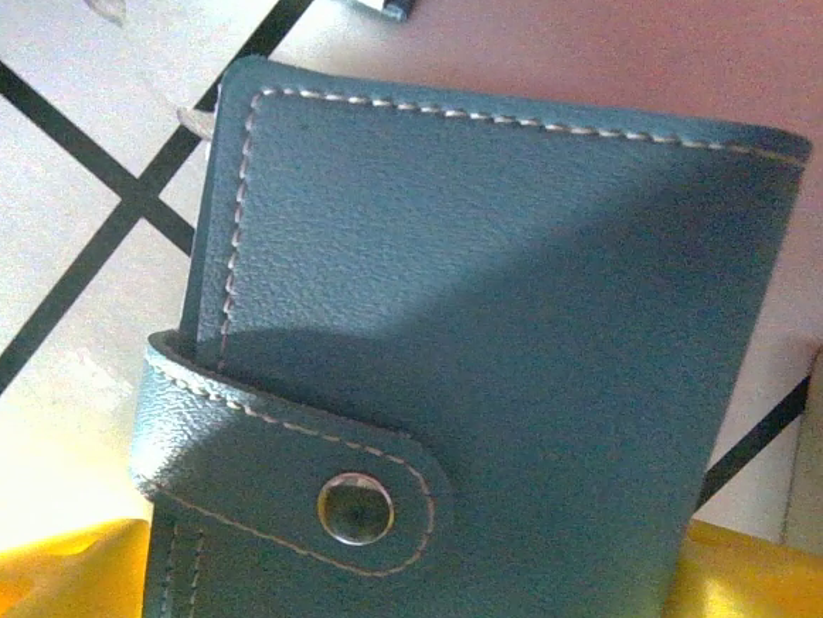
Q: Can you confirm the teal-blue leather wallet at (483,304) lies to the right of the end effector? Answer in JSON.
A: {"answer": true}
